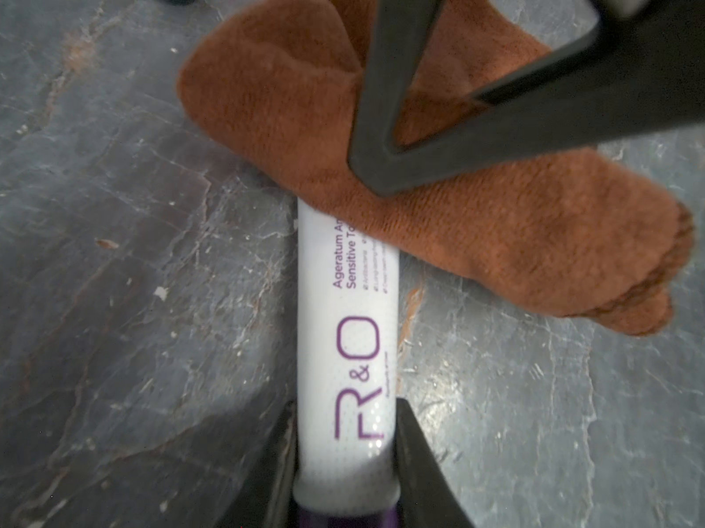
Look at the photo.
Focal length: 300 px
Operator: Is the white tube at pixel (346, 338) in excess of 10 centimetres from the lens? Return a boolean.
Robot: false
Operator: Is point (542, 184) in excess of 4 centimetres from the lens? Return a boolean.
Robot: true
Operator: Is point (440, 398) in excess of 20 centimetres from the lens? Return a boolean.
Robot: false
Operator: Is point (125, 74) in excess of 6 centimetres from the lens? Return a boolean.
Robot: true
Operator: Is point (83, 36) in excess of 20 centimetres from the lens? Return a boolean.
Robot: false
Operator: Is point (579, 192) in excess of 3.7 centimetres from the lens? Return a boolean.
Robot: true
